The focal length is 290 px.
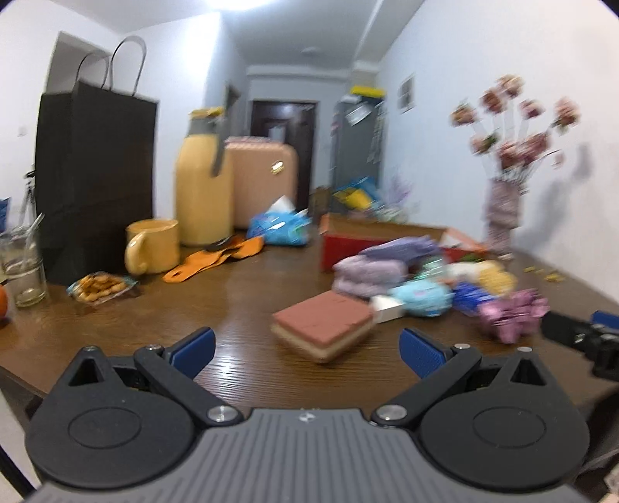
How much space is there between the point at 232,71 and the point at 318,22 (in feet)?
4.575

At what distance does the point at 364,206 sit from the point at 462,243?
2275 mm

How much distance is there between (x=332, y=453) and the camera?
4.6cm

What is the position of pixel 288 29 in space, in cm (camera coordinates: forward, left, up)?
(269.7, 24.5, 279.3)

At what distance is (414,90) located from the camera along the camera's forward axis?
2032mm

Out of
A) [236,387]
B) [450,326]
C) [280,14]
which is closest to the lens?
[236,387]

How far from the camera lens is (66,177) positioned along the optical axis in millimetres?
287

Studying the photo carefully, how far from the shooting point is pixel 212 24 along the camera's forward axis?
2.221m

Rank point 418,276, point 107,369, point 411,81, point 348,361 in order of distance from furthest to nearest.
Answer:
point 411,81 → point 418,276 → point 348,361 → point 107,369

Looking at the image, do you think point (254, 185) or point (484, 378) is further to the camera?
point (254, 185)

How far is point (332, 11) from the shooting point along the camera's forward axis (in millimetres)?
2213

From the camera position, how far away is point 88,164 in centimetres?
32.7

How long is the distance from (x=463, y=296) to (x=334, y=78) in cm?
490.2

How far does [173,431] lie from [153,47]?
3.697 m

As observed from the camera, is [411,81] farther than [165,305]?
Yes

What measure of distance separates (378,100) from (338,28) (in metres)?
1.041

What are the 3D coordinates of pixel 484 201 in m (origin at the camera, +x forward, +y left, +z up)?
(1.203, -0.855, 0.277)

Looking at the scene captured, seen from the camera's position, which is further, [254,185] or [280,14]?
[280,14]

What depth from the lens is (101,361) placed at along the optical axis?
2.82 inches

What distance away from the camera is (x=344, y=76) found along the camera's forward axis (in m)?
4.120

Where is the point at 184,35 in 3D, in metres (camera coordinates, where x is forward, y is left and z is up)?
(2.233, 1.359, 2.447)

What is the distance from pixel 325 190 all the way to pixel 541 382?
175.56 inches

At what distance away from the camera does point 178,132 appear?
256.8cm
